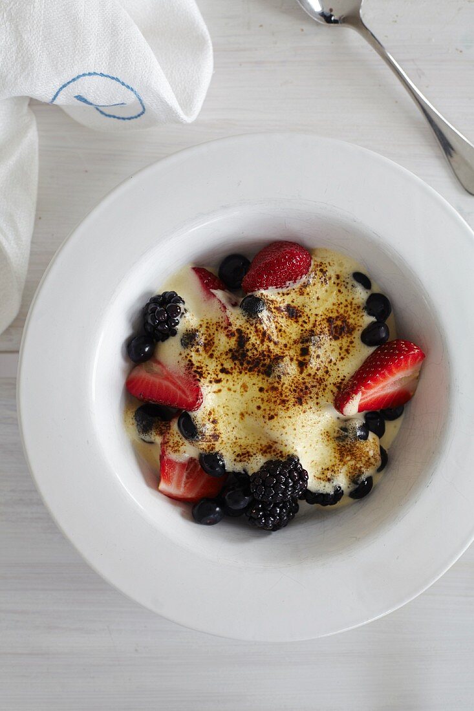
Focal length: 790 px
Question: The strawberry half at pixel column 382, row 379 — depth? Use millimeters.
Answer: From where the picture was taken, the strawberry half at pixel column 382, row 379 is about 341 mm away.

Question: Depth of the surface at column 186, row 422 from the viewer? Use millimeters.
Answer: The camera's distance to the surface at column 186, row 422 comes out to 344 mm.

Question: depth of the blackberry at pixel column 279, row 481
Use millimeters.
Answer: In camera coordinates, the blackberry at pixel column 279, row 481 has a depth of 327 mm.

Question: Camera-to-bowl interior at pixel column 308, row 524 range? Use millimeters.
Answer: The z-distance from the camera to the bowl interior at pixel column 308, row 524 is 355 mm.

